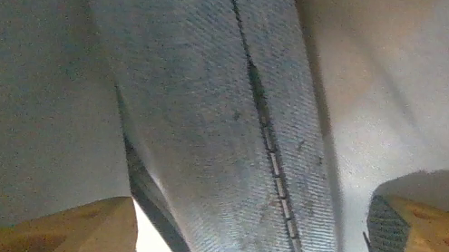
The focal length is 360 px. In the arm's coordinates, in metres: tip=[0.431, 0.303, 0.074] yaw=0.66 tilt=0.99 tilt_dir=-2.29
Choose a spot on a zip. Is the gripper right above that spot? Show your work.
Zip: pixel (256, 87)
Going straight down, the gripper lands at: (254, 212)
Gap right in the image ≈ -0.010 m
Gap up in the image ≈ 0.032 m
Image right, in the arm's axes = (cos(yaw), sin(yaw)) = (cos(0.66), sin(0.66)) = (0.790, 0.613)
Image up, in the arm's axes = (-sin(yaw), cos(yaw)) = (-0.613, 0.790)
Move = gap right · image right + gap up · image up = -0.010 · (0.790, 0.613) + 0.032 · (-0.613, 0.790) = (-0.028, 0.019) m
Target = tip + move = (0.431, 0.303) + (-0.028, 0.019) = (0.403, 0.322) m
Distance to move = √((-0.028)² + 0.019²) = 0.034 m
Lined up (within 0.02 m)? 0.034 ≥ 0.02, so no
